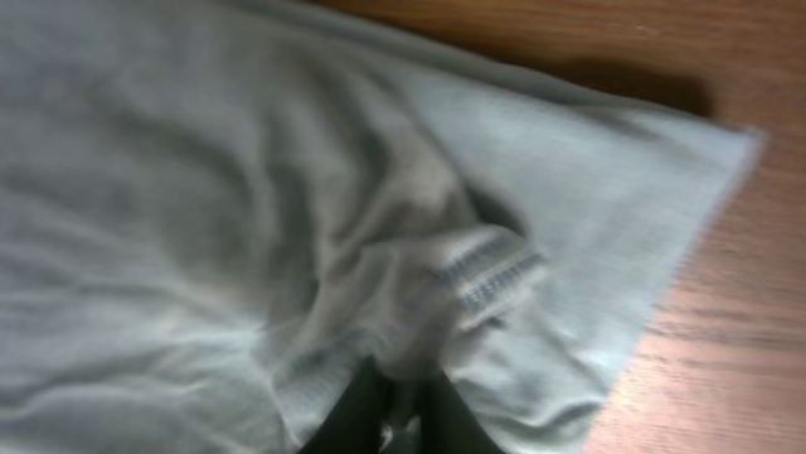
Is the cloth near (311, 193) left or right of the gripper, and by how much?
26 millimeters to the left
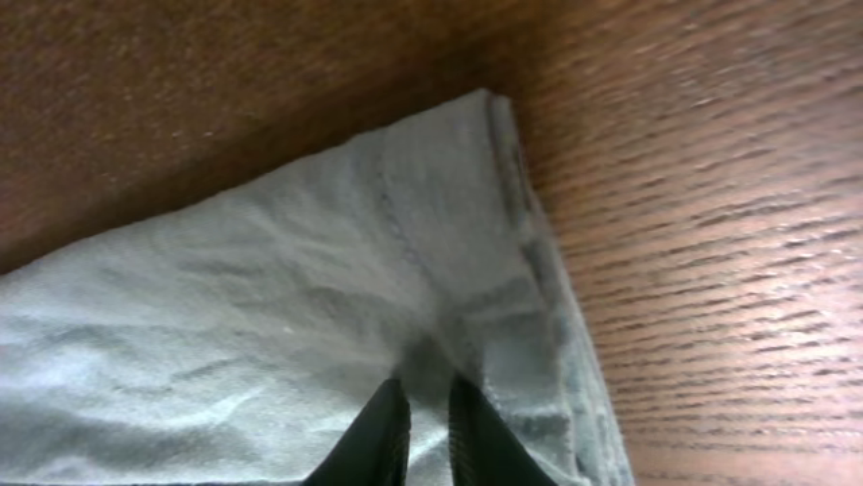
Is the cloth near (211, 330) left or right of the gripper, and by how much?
51 millimeters to the left
